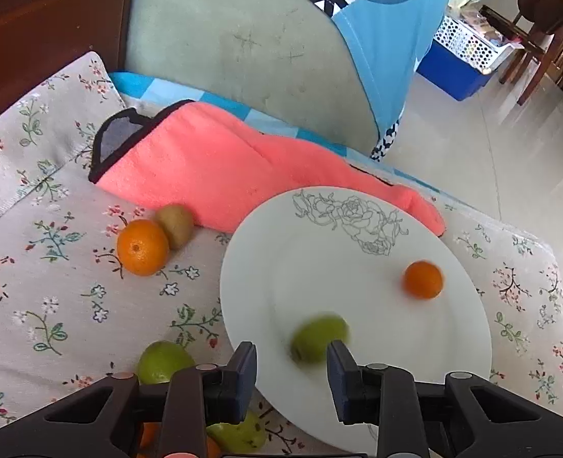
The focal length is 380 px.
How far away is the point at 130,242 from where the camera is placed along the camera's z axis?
0.704 feet

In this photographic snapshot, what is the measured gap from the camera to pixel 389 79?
34.6 cm

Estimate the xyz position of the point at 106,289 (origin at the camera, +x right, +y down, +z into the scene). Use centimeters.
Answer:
(-10.7, 3.5, 21.5)

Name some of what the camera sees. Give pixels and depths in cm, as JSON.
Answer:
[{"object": "brownish kiwi", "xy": [176, 226], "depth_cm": 23.8}, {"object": "pink cloth", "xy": [212, 170], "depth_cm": 27.2}, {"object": "green lime", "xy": [163, 362], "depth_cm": 17.4}, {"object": "white plate", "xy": [413, 336], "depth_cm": 25.0}]

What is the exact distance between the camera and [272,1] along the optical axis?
1.067 feet

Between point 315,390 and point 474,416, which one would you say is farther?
point 315,390

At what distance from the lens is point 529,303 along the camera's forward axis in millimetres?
323

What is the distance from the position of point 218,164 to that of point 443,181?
949 mm

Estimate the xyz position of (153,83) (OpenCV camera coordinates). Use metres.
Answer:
(-0.138, -0.157, 0.375)

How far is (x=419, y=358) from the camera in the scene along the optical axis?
23.8 centimetres

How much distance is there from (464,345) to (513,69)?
275.6cm

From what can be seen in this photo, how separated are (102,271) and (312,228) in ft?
0.494

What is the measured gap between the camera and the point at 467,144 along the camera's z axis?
1.301 meters

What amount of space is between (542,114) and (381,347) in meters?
2.801

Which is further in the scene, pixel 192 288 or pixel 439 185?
pixel 439 185

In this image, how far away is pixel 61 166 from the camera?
274 mm

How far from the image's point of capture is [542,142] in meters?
1.749

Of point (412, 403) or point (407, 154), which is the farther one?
point (407, 154)
